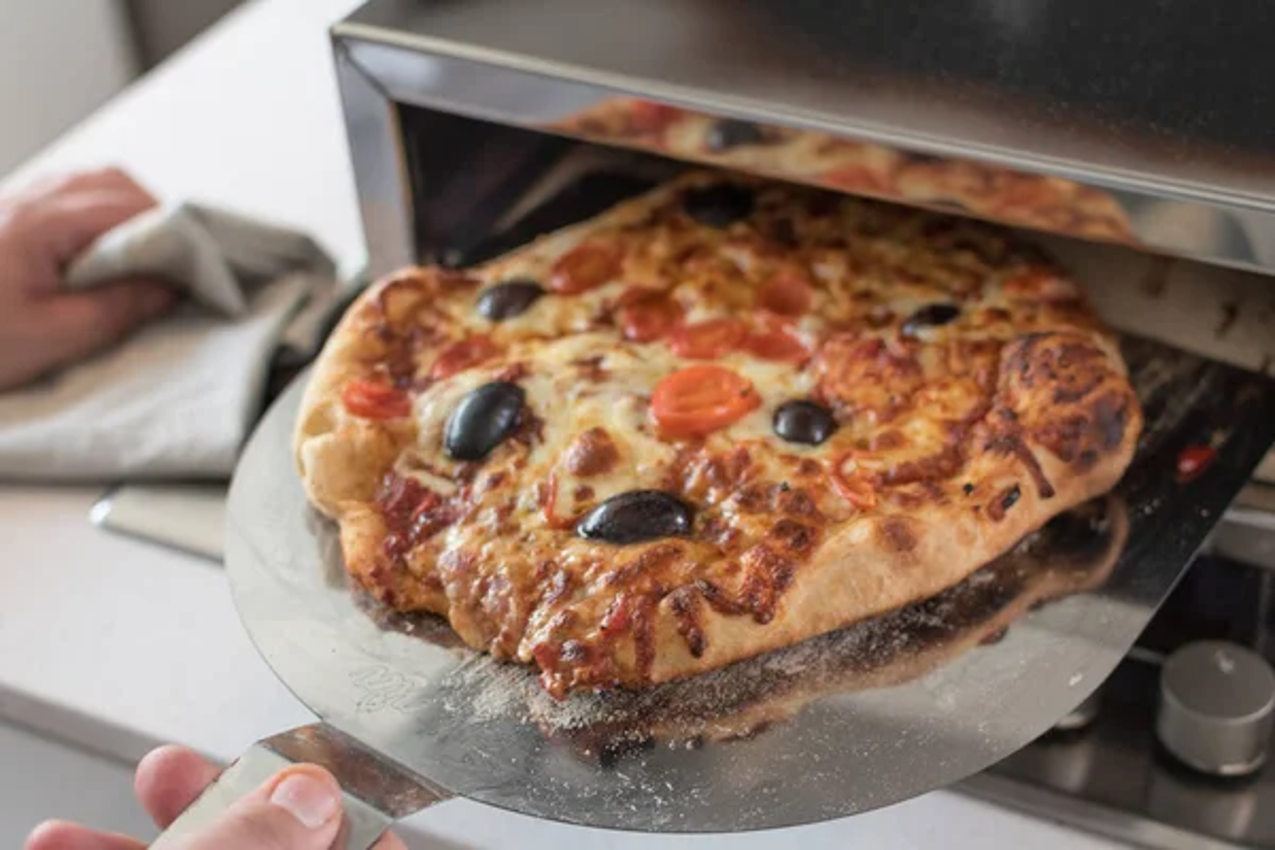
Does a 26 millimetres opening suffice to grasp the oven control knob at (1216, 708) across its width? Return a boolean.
false

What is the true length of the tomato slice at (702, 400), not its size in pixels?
about 34 millimetres

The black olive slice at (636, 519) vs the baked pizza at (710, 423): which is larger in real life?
the baked pizza

